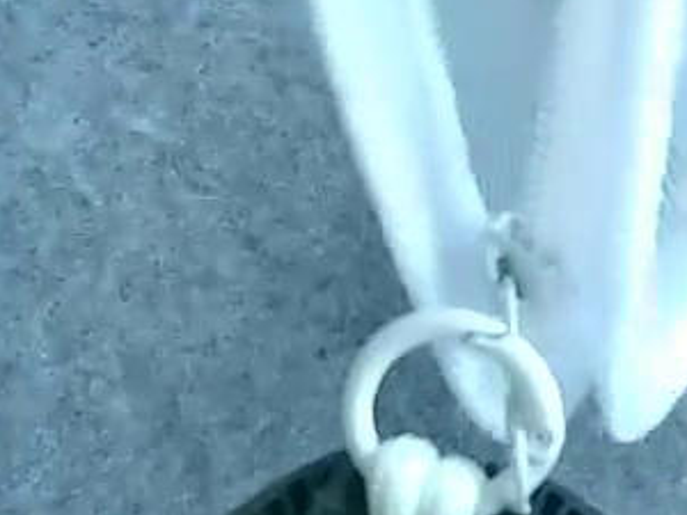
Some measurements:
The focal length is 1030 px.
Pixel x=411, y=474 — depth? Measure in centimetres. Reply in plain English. The depth of pixel x=411, y=474 is 11.1 cm.
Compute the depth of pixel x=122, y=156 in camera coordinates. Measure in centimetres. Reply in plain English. Pixel x=122, y=156 appears at a camera distance of 26.7 cm.
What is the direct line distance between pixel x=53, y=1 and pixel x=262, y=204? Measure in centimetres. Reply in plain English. The real-world distance between pixel x=53, y=1 and pixel x=262, y=204 is approximately 8.8 cm.
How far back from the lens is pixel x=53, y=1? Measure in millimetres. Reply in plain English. Pixel x=53, y=1 sits 293 mm from the camera.
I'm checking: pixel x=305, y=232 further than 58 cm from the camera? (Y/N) N
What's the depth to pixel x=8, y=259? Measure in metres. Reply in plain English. The camera sees pixel x=8, y=259 at a depth of 0.256 m.
